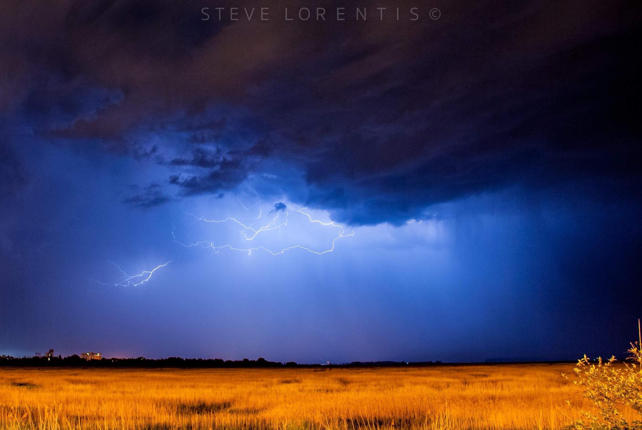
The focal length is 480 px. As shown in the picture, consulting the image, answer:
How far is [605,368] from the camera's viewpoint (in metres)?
6.30

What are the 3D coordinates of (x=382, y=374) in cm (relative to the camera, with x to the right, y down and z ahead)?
(513, 1338, 4006)

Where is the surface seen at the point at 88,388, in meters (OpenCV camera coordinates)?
(-11.22, 8.37, 23.06)

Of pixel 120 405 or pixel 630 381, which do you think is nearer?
pixel 630 381

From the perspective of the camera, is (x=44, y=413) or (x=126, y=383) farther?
(x=126, y=383)

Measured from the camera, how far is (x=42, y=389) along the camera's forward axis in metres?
23.1

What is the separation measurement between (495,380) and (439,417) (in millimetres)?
19793

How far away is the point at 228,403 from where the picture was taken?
673 inches

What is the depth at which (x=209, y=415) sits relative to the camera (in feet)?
43.1

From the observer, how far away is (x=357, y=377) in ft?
114

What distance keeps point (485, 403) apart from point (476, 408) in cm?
158

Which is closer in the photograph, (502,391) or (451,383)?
(502,391)

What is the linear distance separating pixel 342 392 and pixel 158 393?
779cm

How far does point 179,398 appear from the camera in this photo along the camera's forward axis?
712 inches

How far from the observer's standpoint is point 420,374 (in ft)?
135

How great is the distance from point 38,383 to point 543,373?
36989 mm

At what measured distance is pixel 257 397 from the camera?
18.4m

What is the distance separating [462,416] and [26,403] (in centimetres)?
1392

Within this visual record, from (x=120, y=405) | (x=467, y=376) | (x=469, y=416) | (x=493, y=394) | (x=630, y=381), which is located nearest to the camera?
(x=630, y=381)

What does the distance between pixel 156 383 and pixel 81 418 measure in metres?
16.6

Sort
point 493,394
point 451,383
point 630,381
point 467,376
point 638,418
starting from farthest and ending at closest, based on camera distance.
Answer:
1. point 467,376
2. point 451,383
3. point 493,394
4. point 638,418
5. point 630,381

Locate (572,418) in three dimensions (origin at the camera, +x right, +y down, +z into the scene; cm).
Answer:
(581, 468, 1102)

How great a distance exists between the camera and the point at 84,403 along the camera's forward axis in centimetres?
1620
